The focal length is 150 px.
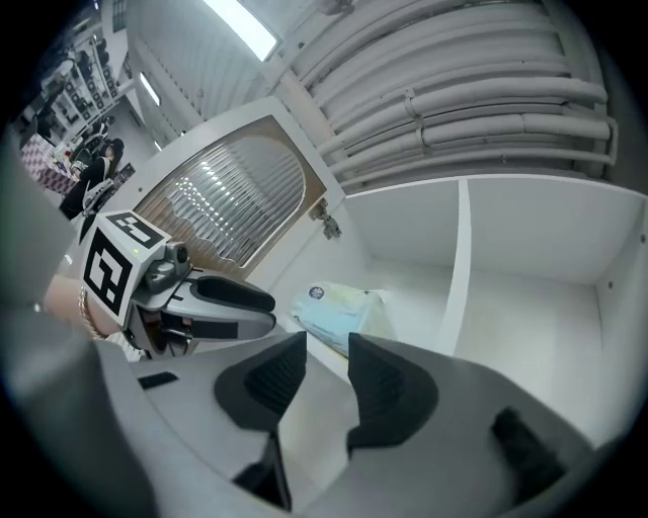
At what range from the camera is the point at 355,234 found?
1.463 ft

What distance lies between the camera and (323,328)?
0.163 m

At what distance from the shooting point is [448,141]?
19.61 inches

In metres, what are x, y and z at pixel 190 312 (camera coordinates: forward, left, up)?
(0.098, 0.110, -0.044)

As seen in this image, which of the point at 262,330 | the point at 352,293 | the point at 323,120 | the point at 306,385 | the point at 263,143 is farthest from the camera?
the point at 323,120

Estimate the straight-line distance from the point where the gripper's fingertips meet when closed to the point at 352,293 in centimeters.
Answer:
9.2

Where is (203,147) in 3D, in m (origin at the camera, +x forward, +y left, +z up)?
(0.180, 0.205, 0.188)

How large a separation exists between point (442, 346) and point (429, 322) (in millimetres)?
275

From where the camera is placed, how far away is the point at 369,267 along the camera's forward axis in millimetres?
508

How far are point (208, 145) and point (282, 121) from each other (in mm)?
171

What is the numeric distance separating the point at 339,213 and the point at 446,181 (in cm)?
25.2

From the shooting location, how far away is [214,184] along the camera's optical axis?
206 millimetres

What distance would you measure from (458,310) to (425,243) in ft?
0.941

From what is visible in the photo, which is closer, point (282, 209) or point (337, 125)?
point (282, 209)

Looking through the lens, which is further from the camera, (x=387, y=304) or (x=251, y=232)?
(x=387, y=304)

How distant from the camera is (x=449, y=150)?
54.8cm

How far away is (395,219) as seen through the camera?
0.339 metres

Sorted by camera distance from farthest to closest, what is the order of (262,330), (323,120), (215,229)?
(323,120) > (215,229) > (262,330)

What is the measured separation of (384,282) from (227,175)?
0.464m

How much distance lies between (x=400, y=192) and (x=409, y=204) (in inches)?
1.30

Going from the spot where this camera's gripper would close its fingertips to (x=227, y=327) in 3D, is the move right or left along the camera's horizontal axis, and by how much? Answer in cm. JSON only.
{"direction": "left", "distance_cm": 8.2}

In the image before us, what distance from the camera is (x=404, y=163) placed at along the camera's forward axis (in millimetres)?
747

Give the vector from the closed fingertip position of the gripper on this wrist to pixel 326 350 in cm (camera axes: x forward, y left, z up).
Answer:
(3.0, -0.9, -3.7)

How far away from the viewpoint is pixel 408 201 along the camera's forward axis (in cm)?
28.4

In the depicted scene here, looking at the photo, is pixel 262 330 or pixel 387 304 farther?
pixel 387 304

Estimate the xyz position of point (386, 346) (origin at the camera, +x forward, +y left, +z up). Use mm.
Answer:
(79, -36, -52)

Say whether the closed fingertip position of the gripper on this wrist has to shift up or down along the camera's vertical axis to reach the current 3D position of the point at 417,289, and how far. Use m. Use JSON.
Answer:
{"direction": "down", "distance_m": 0.029}
